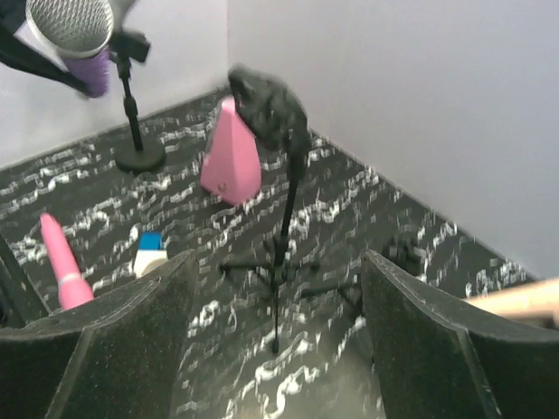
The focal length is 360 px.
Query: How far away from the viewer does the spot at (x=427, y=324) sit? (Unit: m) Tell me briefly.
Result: From where the picture was taken, the spot at (x=427, y=324) is about 0.080 metres away.
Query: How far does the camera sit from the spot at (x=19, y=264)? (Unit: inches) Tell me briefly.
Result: The spot at (x=19, y=264) lies at roughly 23.4 inches from the camera.
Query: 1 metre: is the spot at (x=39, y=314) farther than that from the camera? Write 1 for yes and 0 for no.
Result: 0
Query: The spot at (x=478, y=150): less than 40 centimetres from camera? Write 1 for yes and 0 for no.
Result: 0
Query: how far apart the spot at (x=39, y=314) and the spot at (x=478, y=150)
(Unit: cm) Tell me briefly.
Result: The distance of the spot at (x=39, y=314) from the spot at (x=478, y=150) is about 81.6 centimetres.
